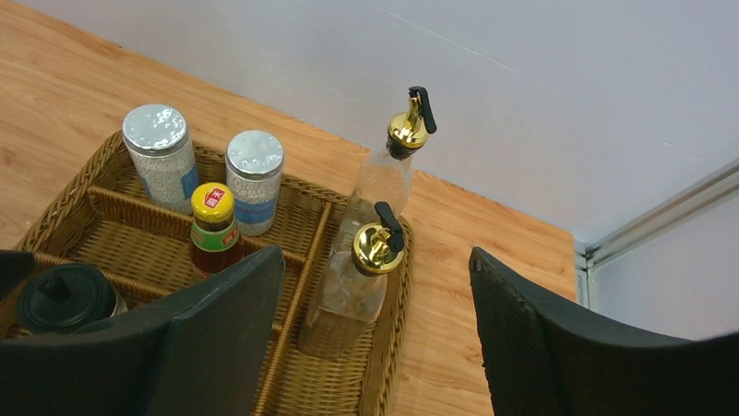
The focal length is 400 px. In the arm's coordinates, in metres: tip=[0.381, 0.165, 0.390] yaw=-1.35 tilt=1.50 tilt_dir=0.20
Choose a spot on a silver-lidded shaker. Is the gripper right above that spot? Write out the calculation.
Silver-lidded shaker: pixel (254, 152)
Going straight down, the gripper lands at: (279, 409)
Gap right in the image ≈ -0.074 m
Gap up in the image ≈ 0.211 m
Image right, in the arm's axes = (cos(yaw), sin(yaw)) = (cos(-1.35), sin(-1.35)) = (0.219, -0.976)
Image up, in the arm's axes = (-sin(yaw), cos(yaw)) = (0.976, 0.219)
Move = gap right × image right + gap up × image up = -0.074 × (0.219, -0.976) + 0.211 × (0.976, 0.219) = (0.190, 0.118) m
Target = tip + move = (0.381, 0.165) + (0.190, 0.118) = (0.571, 0.283) m
Length of the move = √(0.190² + 0.118²) = 0.224 m
Lined up (within 0.02 m)? 0.224 ≥ 0.02, so no
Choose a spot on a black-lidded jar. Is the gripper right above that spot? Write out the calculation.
Black-lidded jar: pixel (69, 297)
Going straight down, the gripper lands at: (279, 409)
Gap right in the image ≈ -0.188 m
Gap up in the image ≈ 0.054 m
Image right, in the arm's axes = (cos(yaw), sin(yaw)) = (cos(-1.35), sin(-1.35)) = (0.219, -0.976)
Image up, in the arm's axes = (-sin(yaw), cos(yaw)) = (0.976, 0.219)
Move = gap right × image right + gap up × image up = -0.188 × (0.219, -0.976) + 0.054 × (0.976, 0.219) = (0.012, 0.195) m
Target = tip + move = (0.381, 0.165) + (0.012, 0.195) = (0.393, 0.360) m
Length of the move = √(0.012² + 0.195²) = 0.195 m
Lined up (within 0.02 m)? 0.195 ≥ 0.02, so no
